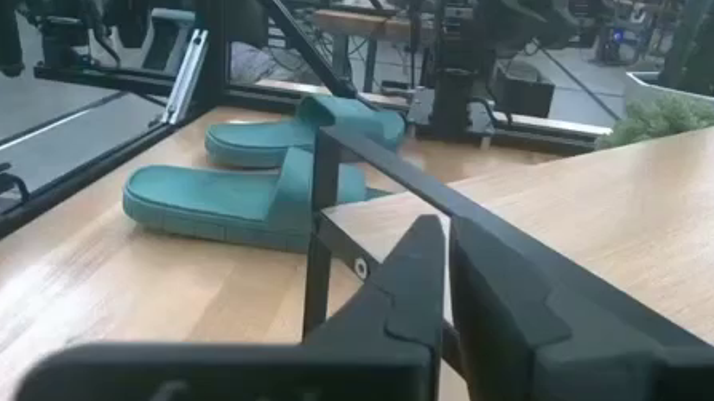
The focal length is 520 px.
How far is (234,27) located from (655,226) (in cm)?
70.8

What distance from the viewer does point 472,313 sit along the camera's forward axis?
0.085m

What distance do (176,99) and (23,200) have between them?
29.8 centimetres

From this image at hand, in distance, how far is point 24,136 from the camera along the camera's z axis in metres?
3.054

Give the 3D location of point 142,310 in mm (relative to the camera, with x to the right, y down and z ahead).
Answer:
(-144, 74, 365)

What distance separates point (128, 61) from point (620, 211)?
2.870ft

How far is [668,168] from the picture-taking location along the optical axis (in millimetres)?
272

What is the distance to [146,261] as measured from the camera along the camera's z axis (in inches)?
16.42

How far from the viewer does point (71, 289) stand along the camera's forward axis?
37.9 cm

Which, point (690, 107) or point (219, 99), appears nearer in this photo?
point (690, 107)

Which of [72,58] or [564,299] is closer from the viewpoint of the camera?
[564,299]

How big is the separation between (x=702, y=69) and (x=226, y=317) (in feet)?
1.882

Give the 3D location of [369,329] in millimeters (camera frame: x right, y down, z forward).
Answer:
(2, 15, 62)

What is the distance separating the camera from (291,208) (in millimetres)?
424

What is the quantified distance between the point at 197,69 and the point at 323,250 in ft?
2.082

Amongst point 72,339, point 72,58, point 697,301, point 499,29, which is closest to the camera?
point 697,301

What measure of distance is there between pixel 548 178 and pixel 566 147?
52.9cm

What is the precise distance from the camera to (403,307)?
0.221 ft

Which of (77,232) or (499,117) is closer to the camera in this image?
(77,232)

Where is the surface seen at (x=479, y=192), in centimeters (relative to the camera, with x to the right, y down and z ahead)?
(5.7, -0.4, 23.6)

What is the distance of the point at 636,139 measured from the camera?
0.478m

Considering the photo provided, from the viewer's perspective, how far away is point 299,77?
2.780 feet

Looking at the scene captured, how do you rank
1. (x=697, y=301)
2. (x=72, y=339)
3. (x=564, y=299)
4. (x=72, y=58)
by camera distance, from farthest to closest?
(x=72, y=58) > (x=72, y=339) > (x=697, y=301) > (x=564, y=299)
